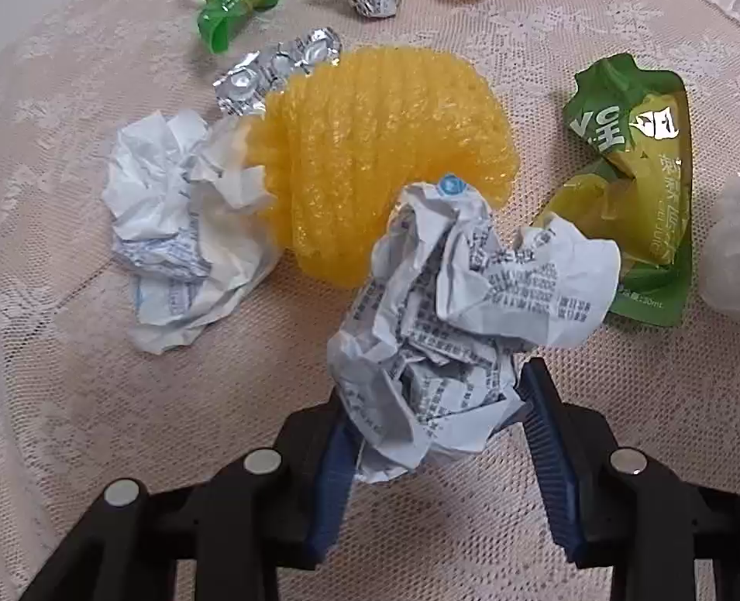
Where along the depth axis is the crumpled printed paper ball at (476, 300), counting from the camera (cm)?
8.7 centimeters.
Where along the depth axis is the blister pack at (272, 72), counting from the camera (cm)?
20.5 centimeters.
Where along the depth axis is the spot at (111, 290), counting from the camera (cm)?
19.0 centimeters.
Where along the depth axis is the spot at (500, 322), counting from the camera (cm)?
8.7 centimeters.
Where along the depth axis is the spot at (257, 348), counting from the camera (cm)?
17.4 centimeters.
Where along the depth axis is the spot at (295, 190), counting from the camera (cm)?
12.8 centimeters.
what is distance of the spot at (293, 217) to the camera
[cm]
13.2 centimeters.
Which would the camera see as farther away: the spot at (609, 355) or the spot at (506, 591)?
The spot at (609, 355).
